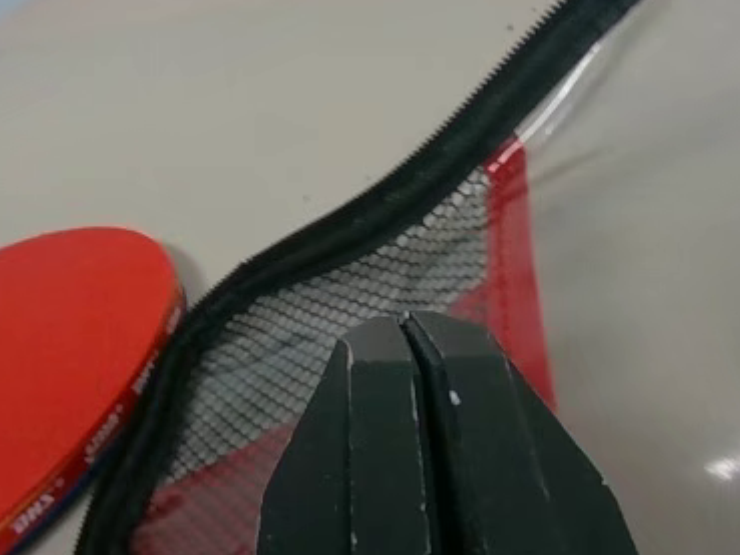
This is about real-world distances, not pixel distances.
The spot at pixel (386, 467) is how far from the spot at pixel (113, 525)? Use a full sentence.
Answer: The actual distance between the spot at pixel (113, 525) and the spot at pixel (386, 467) is close to 0.137 m.
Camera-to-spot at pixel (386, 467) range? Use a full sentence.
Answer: The spot at pixel (386, 467) has a depth from the camera of 0.067 m.
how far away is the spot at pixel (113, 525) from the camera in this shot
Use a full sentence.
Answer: The camera depth at the spot at pixel (113, 525) is 0.182 m.
